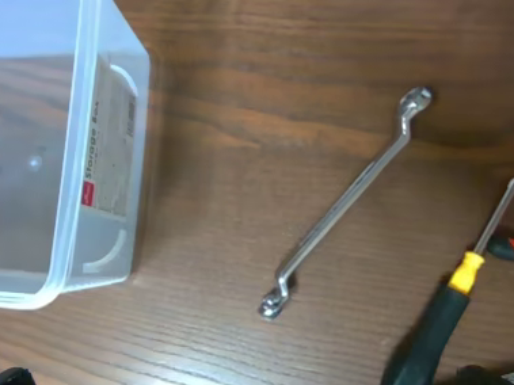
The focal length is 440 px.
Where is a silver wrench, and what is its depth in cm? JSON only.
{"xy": [414, 102], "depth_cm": 26.3}
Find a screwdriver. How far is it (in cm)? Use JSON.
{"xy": [408, 374], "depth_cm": 24.0}
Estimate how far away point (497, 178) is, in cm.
25.2
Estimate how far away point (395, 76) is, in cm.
26.9
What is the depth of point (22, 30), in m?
0.30
